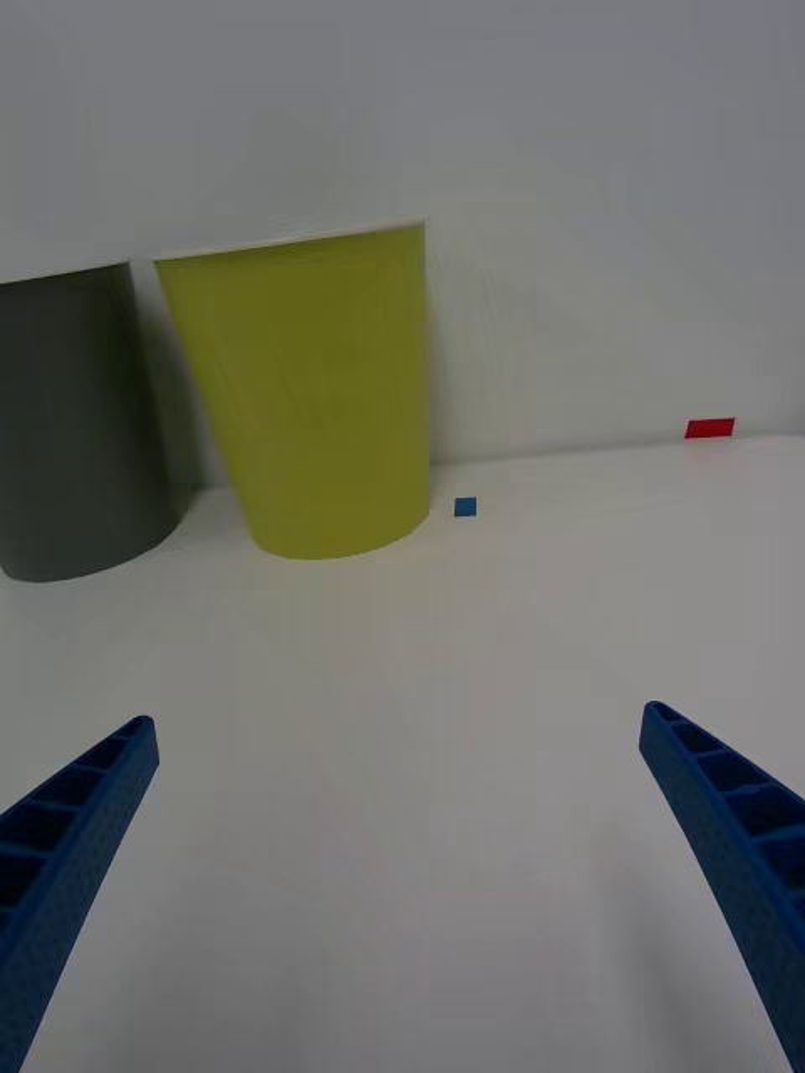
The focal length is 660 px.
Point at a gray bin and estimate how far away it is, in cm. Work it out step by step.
Location: (83, 463)
Edge pixels: (46, 279), (93, 572)
Size in pixels = √((93 - 46)² + (572 - 279)²) = 297 px
Physical size ≈ 22.8 cm
Depth = focal length · physical size / size in pixels = 660 · 22.8 / 297 = 50.7 cm
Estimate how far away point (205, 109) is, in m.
0.52
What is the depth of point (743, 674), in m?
0.34
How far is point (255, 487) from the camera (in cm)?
50.1
